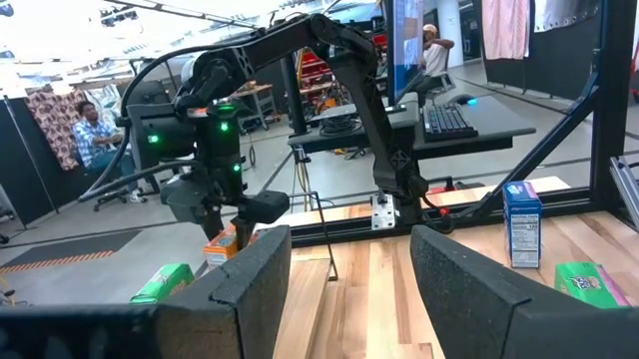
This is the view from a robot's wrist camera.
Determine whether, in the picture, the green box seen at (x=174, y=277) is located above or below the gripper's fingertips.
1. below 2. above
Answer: 1
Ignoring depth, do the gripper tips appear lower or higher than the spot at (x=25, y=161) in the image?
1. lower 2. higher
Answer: 1
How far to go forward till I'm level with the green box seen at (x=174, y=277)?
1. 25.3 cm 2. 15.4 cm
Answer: 1
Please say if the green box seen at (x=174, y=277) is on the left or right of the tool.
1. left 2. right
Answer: 1
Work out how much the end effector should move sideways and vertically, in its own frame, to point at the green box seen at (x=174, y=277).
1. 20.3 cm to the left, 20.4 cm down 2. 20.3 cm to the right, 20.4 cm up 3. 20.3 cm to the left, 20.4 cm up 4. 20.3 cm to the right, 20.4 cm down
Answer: 1
